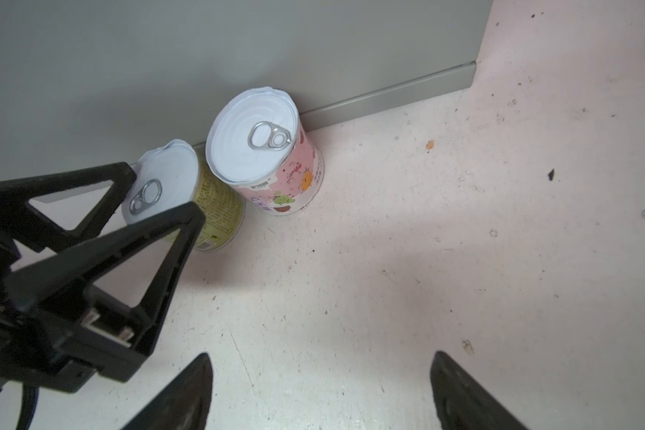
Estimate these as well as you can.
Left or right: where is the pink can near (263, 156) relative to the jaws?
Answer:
Left
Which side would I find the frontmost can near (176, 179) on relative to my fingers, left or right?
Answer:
Left
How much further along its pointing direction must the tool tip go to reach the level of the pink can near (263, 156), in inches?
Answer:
4.4 inches
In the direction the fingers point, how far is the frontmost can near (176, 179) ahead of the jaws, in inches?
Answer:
4.9 inches
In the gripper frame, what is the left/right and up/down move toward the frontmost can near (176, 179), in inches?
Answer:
Left: 4.1 inches and up: 1.1 inches
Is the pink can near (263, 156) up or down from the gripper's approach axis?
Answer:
Up
